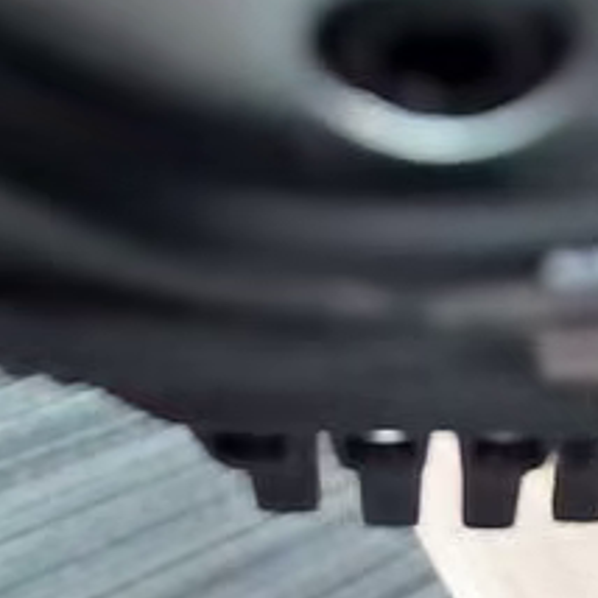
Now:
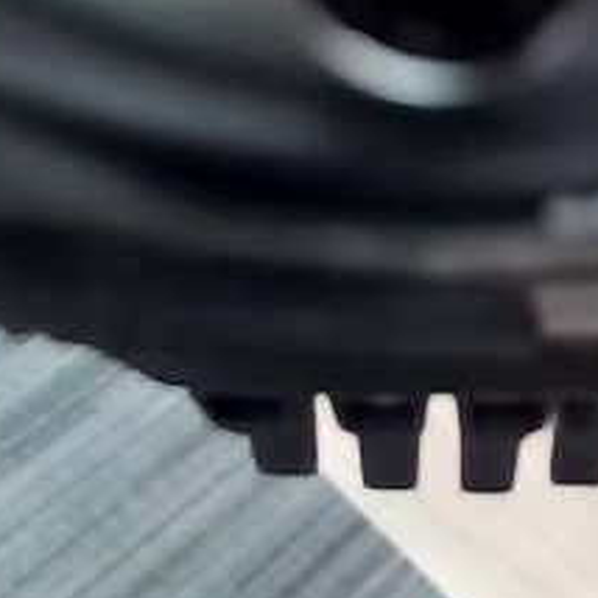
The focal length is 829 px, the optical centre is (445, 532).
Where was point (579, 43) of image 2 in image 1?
moved
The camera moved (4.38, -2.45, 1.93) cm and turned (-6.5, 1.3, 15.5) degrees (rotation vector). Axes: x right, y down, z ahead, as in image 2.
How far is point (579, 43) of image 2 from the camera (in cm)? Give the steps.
Match in image 1: it moved, so can't triangulate
Estimated depth: about 4.3 cm
